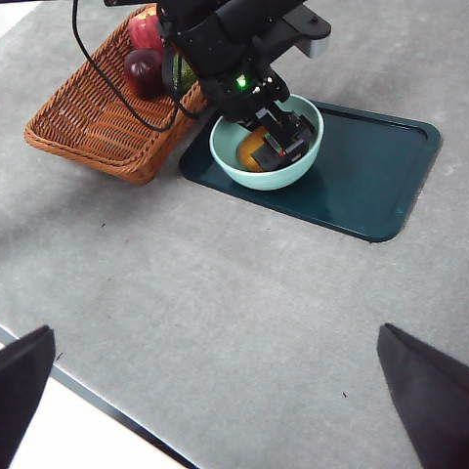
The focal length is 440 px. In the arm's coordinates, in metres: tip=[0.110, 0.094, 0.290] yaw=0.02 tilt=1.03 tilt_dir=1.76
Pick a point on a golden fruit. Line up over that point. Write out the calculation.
Golden fruit: at (247, 150)
Going straight down, the gripper lands: below the image
Offset right in the image ≈ -0.026 m
Offset up in the image ≈ 0.306 m
Image right, in the arm's axes = (cos(yaw), sin(yaw)) = (cos(0.02), sin(0.02)) = (1.000, 0.020)
Image up, in the arm's axes = (-sin(yaw), cos(yaw)) = (-0.020, 1.000)
Move = offset right × image right + offset up × image up = -0.026 × (1.000, 0.020) + 0.306 × (-0.020, 1.000) = (-0.032, 0.305) m
New position = tip + move = (0.110, 0.094) + (-0.032, 0.305) = (0.078, 0.399) m
Distance to move = √((-0.032)² + 0.305²) = 0.307 m
Lined up to begin with (within 0.02 m)? 0.307 ≥ 0.02, so no
